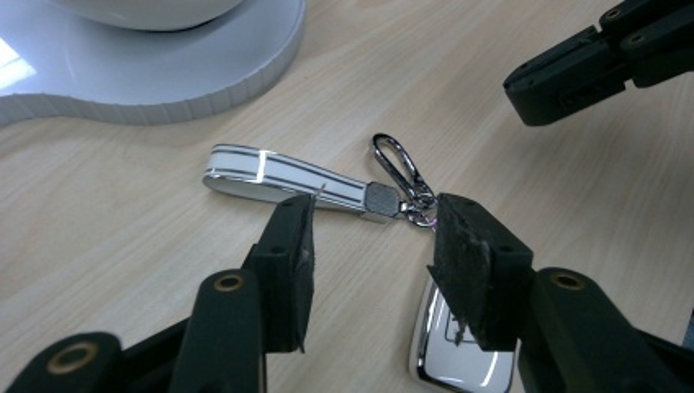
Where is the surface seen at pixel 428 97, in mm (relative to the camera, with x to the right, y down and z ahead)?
(48, -59, 211)

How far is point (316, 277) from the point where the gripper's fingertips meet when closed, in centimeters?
5.7

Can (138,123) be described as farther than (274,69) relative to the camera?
No

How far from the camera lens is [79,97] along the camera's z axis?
0.157m

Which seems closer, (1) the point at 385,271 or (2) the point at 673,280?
(1) the point at 385,271

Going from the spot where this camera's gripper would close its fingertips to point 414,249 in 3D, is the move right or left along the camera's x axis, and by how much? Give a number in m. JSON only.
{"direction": "right", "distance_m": 0.023}

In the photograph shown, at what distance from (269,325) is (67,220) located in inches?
5.01

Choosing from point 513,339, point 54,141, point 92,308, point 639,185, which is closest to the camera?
point 513,339

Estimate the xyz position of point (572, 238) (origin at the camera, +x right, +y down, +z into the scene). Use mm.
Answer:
(120, 22, 188)

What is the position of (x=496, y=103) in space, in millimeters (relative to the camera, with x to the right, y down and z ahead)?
(92, -57, 218)

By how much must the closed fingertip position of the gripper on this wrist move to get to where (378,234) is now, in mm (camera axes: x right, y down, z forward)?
(6, 11, 57)

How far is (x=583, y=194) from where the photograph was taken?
0.661ft

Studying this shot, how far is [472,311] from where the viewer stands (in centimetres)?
8.0

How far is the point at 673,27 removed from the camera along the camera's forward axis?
0.407 ft

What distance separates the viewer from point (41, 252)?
0.142 metres

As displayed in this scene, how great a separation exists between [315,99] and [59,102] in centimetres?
11.9

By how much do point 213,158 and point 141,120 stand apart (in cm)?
4.8

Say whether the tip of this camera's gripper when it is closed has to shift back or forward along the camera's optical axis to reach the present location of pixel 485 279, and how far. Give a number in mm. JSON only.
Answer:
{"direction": "back", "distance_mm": 40}

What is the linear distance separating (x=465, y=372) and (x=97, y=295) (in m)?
0.148

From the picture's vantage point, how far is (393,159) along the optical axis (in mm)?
188

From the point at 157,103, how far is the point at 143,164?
0.095 ft

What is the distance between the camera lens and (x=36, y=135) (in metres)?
0.161

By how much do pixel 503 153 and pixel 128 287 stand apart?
0.650ft

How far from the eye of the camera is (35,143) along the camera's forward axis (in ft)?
0.522

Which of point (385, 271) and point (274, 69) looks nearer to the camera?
point (385, 271)

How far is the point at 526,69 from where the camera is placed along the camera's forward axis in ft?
0.556

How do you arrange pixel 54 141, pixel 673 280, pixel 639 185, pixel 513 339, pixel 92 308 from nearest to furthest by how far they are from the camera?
pixel 513 339 → pixel 92 308 → pixel 54 141 → pixel 673 280 → pixel 639 185
